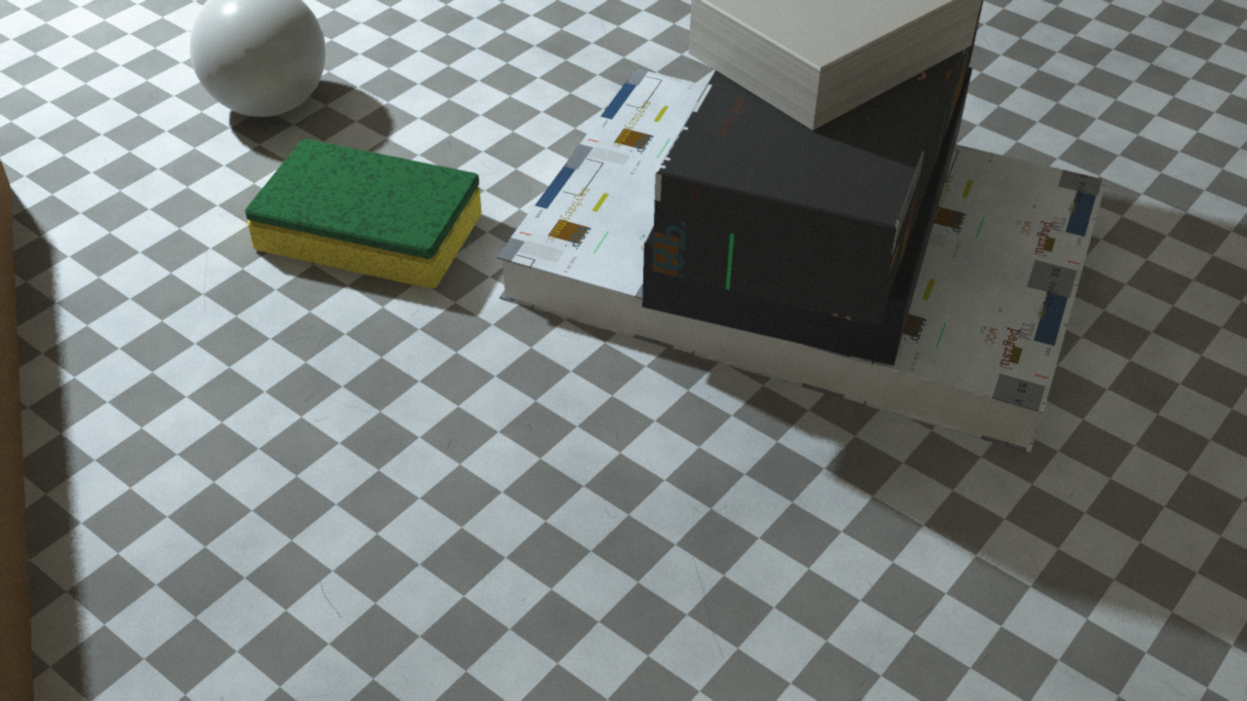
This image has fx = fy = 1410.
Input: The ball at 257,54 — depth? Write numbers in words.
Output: Sixty-eight centimetres
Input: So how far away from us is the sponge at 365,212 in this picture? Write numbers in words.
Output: Sixty-three centimetres
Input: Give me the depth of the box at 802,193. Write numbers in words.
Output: Fifty-one centimetres
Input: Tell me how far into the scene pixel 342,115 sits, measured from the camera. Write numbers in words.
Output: Seventy-three centimetres
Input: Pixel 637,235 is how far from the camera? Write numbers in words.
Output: Sixty-two centimetres
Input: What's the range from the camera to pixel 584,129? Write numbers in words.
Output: Seventy-two centimetres
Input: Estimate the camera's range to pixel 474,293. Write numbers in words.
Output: Sixty-three centimetres
